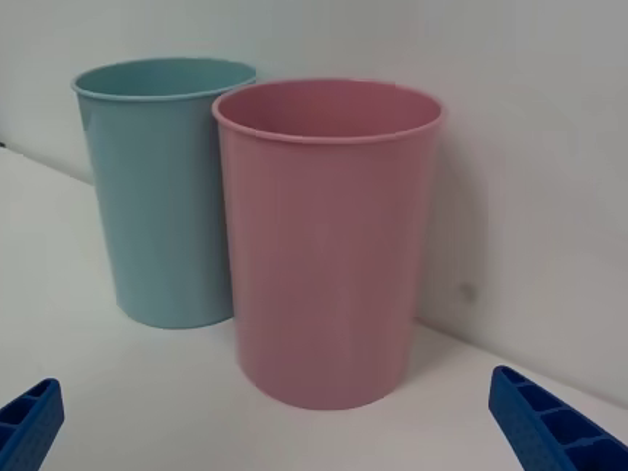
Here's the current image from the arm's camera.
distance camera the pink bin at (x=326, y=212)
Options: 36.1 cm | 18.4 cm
36.1 cm
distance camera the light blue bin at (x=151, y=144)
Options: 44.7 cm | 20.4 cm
44.7 cm
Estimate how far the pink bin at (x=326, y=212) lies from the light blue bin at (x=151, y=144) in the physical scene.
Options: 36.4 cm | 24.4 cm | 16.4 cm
16.4 cm
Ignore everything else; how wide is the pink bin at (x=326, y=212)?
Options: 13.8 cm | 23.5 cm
13.8 cm
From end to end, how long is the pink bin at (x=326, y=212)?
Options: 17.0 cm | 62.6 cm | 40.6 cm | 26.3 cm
26.3 cm
